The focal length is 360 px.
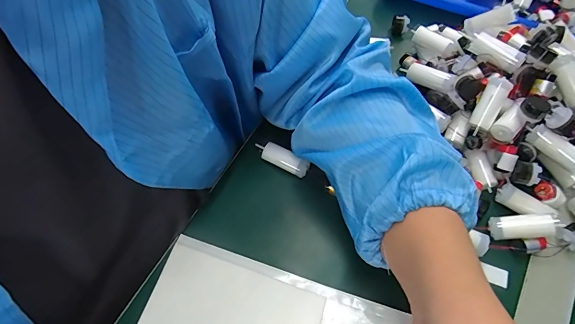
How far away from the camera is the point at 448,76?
37.4cm

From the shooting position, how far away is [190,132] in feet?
0.85

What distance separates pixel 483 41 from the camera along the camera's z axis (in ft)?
1.18

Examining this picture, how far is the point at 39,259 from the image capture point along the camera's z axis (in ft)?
0.76

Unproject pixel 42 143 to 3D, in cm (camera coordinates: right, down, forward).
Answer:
(-13.0, -1.0, 18.8)

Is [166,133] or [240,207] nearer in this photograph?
[166,133]

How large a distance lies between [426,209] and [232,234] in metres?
0.19

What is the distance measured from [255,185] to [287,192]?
0.03 meters

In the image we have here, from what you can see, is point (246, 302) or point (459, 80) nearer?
point (246, 302)

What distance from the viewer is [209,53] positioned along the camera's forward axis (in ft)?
0.77

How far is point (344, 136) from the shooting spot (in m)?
0.29

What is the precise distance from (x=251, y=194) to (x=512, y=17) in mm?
355

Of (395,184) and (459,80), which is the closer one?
(395,184)

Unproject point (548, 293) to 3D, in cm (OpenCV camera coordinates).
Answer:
(24.3, 12.2, 33.9)

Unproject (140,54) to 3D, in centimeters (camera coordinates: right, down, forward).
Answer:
(-8.3, -6.1, 20.1)

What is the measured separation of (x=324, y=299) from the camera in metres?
0.32

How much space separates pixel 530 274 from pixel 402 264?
183mm

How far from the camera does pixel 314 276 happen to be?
0.33 m

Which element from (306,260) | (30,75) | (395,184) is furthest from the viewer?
(306,260)

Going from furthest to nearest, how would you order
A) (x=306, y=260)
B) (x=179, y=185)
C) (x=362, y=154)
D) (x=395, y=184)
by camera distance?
(x=306, y=260) > (x=179, y=185) > (x=362, y=154) > (x=395, y=184)

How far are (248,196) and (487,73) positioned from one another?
0.27 meters

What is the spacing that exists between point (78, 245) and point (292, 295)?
0.18m

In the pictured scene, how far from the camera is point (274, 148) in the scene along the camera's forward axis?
37.1 centimetres
